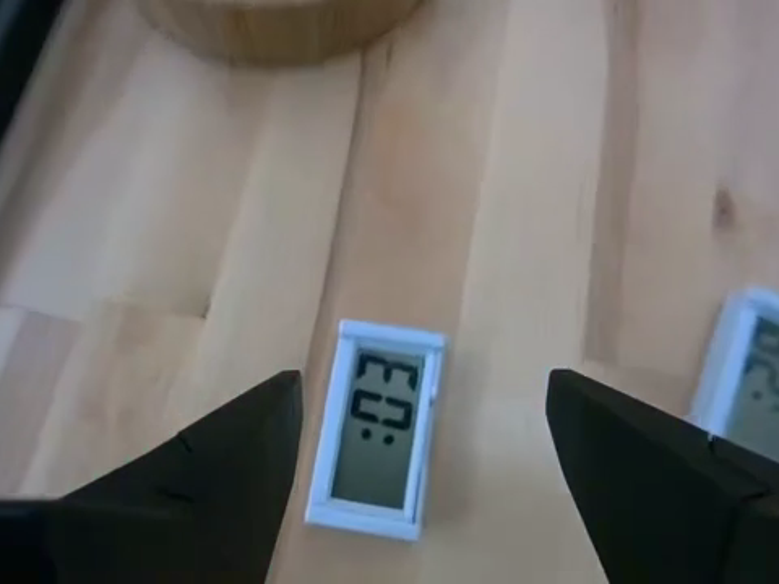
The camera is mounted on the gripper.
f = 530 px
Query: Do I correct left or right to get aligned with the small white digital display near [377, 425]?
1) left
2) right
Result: 1
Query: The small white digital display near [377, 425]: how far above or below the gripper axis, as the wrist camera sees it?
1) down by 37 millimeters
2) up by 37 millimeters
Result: 1
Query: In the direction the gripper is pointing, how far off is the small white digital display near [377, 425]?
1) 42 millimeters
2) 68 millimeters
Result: 1
